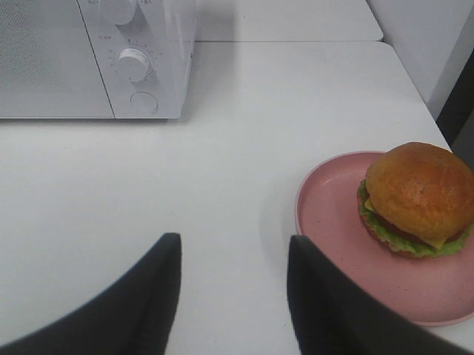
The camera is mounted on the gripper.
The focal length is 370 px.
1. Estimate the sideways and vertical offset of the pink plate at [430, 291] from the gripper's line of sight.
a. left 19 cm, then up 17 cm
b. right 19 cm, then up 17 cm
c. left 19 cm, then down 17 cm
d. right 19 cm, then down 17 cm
d
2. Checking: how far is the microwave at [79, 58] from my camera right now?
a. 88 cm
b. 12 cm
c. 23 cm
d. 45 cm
d
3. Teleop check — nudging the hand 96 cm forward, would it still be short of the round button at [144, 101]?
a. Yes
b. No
b
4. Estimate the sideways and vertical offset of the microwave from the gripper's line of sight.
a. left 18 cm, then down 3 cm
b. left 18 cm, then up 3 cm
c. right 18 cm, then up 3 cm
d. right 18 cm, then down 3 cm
b
